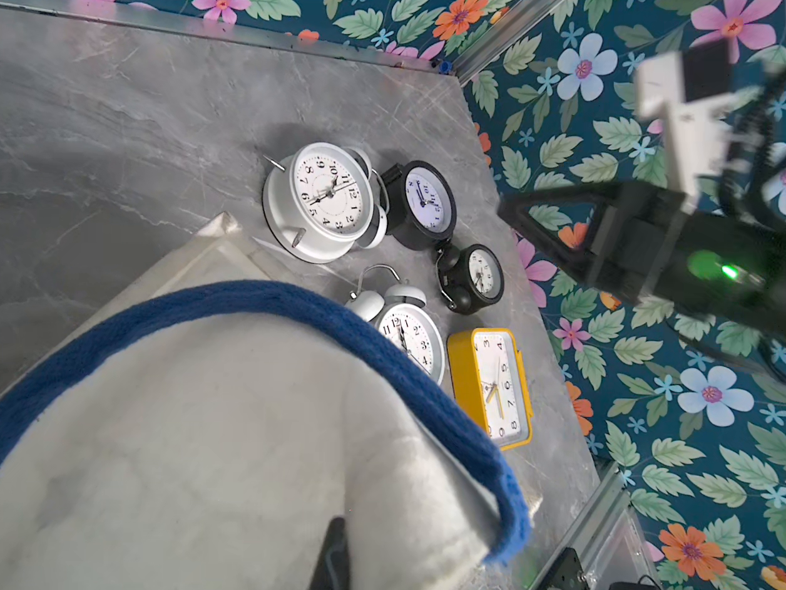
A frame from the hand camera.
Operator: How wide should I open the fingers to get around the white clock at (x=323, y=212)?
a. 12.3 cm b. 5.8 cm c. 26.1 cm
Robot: a
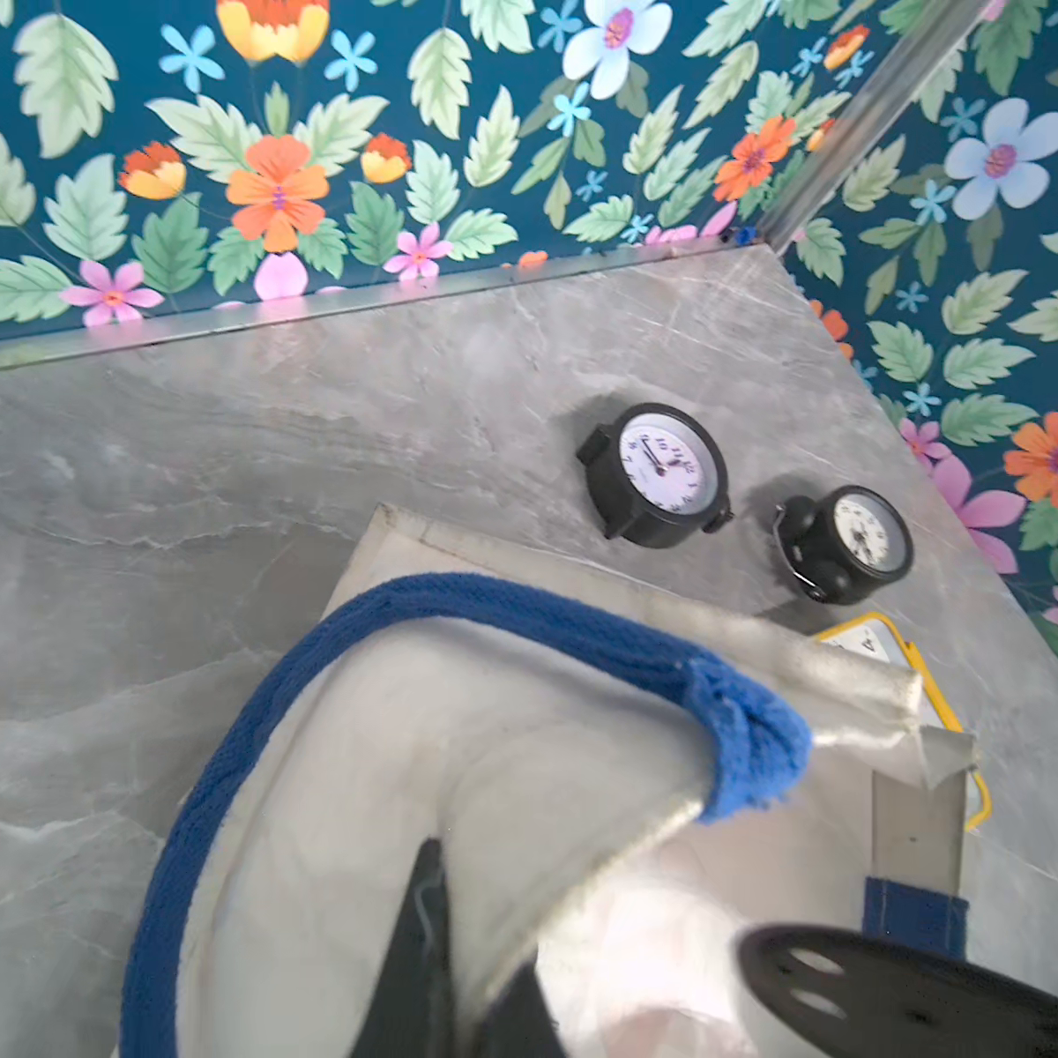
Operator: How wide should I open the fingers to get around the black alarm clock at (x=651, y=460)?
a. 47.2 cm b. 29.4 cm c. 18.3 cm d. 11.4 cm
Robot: d
